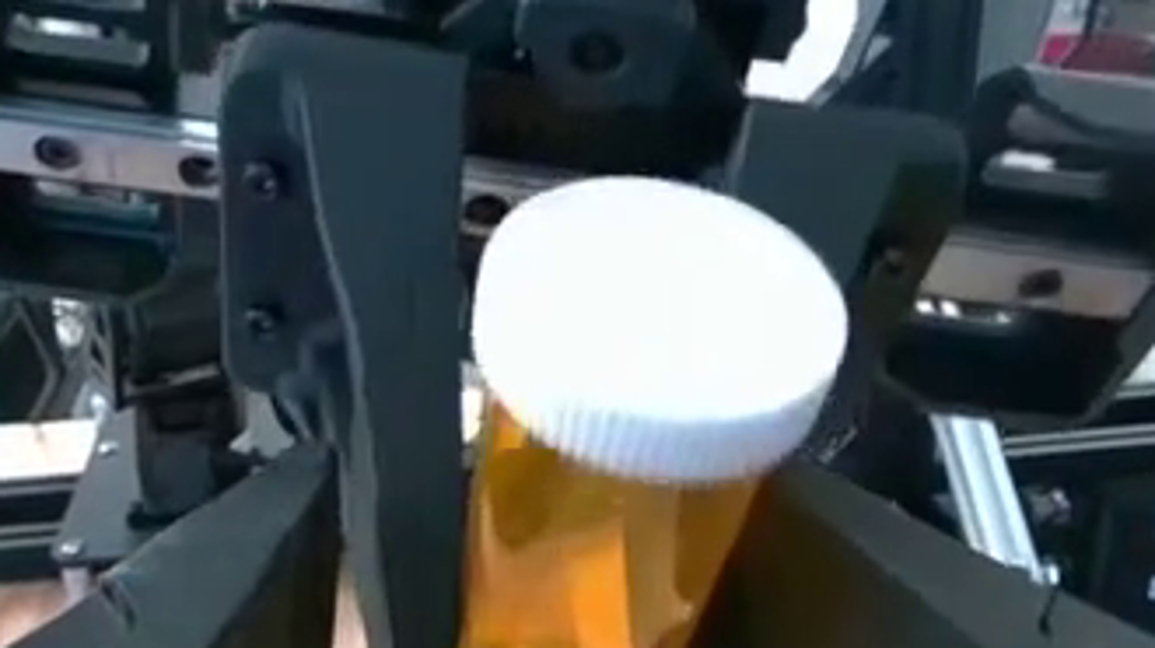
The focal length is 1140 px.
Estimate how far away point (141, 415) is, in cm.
56.5
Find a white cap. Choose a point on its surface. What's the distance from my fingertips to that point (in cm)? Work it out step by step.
Where the fingertips would meet: pixel (557, 502), depth ≈ 11.0 cm
White cap: pixel (659, 306), depth ≈ 8.2 cm
Ahead = object depth − fingertip depth = 8.2 − 11.0 = -2.8 cm
Right of the fingertips ≈ 0.5 cm
Down from the fingertips ≈ -1.9 cm
Total distance = √(ahead² + right² + down²) = √((-2.8)² + 0.5² + (-1.9)²) = 3.4 cm
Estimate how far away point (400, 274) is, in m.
0.122
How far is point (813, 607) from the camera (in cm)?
8.7
